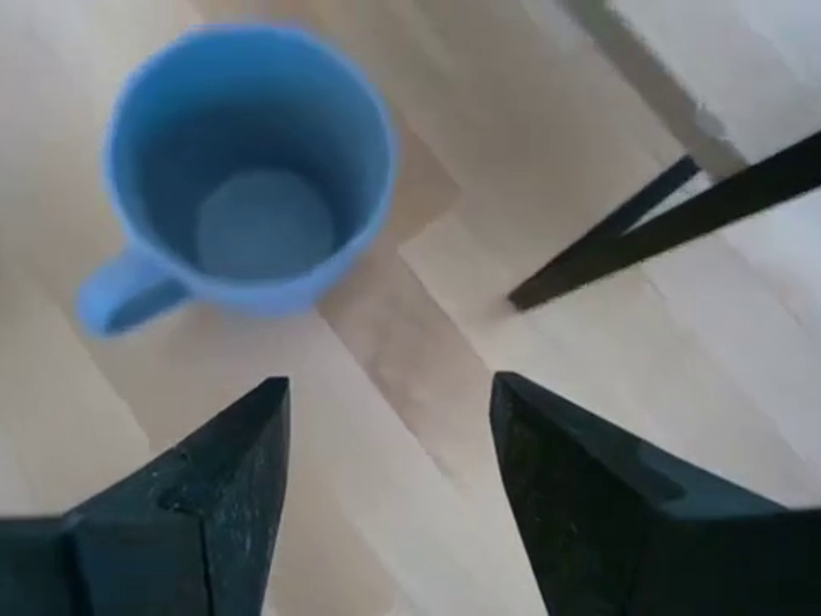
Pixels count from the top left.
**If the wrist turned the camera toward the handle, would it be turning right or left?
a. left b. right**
a

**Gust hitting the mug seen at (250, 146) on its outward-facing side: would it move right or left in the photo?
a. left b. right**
b

